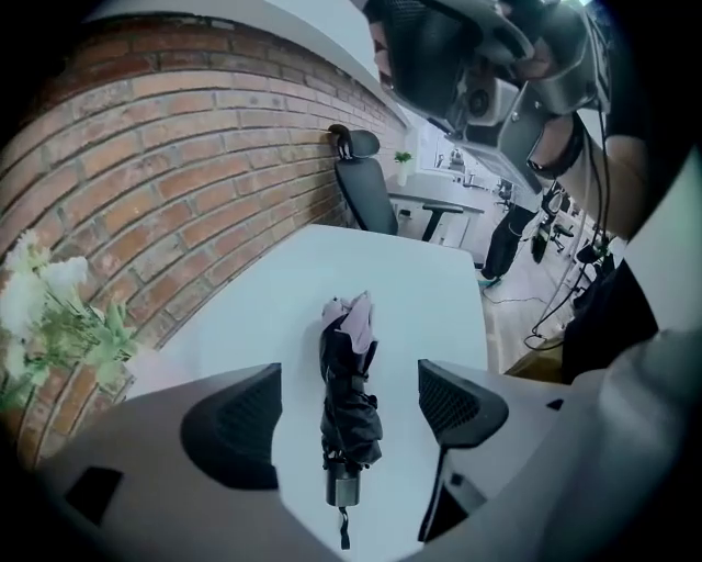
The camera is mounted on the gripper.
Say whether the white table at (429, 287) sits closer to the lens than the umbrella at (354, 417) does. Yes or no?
No.

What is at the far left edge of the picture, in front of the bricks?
White flowers with green leaves.

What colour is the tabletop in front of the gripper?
The tabletop is white.

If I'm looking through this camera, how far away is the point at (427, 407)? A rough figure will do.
7cm.

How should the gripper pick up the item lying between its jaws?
Grip it gently around the middle.

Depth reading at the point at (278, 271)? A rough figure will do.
43cm.

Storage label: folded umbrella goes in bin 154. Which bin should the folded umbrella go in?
Bin 154.

